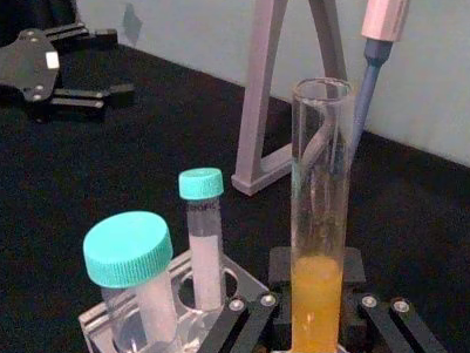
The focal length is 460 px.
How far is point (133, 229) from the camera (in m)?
0.193
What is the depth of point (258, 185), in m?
0.419
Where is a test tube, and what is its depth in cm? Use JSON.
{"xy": [311, 293], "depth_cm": 13.7}
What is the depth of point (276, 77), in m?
0.606
